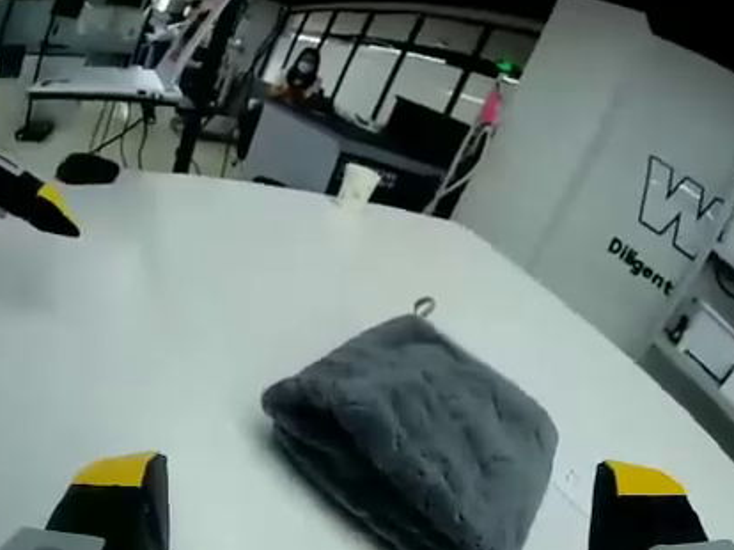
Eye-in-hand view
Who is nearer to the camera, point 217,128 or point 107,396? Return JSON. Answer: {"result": "point 107,396"}
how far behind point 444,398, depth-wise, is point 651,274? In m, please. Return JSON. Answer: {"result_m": 1.7}
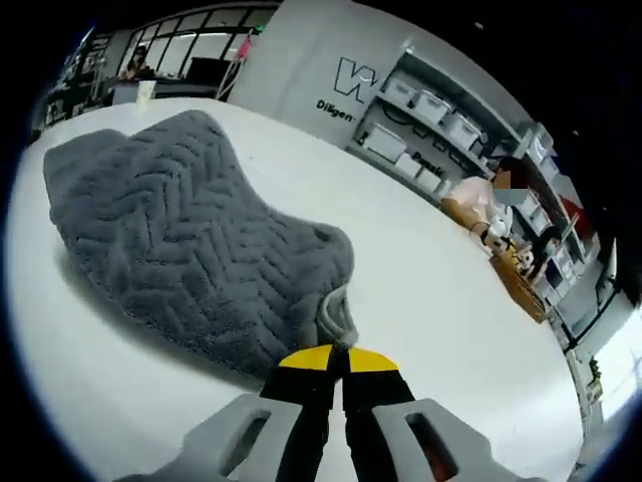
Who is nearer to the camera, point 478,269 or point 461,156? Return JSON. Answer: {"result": "point 478,269"}
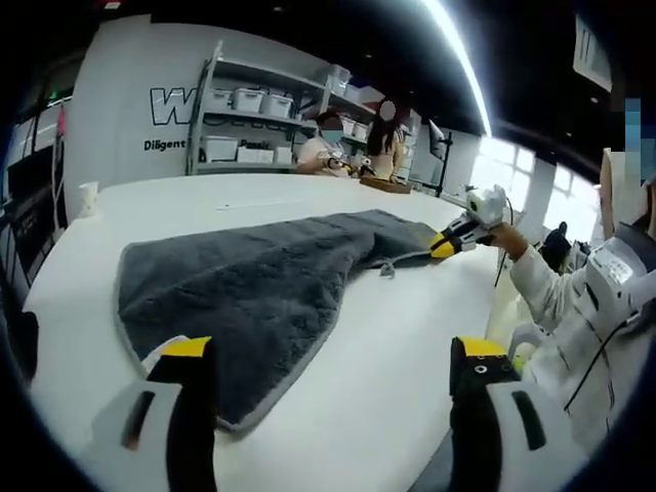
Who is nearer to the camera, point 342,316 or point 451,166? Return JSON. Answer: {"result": "point 342,316"}
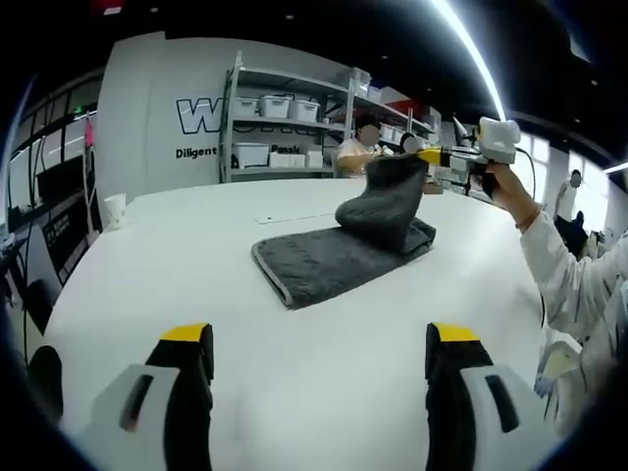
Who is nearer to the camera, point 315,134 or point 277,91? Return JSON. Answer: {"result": "point 277,91"}
